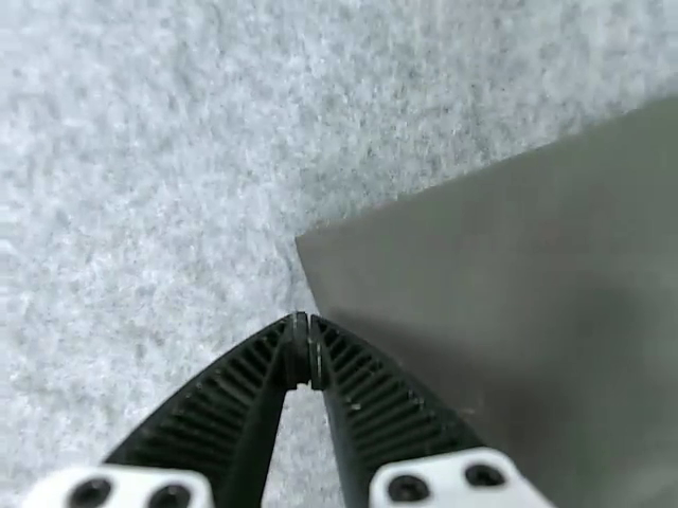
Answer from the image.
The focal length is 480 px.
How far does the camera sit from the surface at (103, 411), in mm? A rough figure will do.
154 mm
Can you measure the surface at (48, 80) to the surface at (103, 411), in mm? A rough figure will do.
102 mm
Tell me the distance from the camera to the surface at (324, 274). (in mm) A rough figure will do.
149 mm
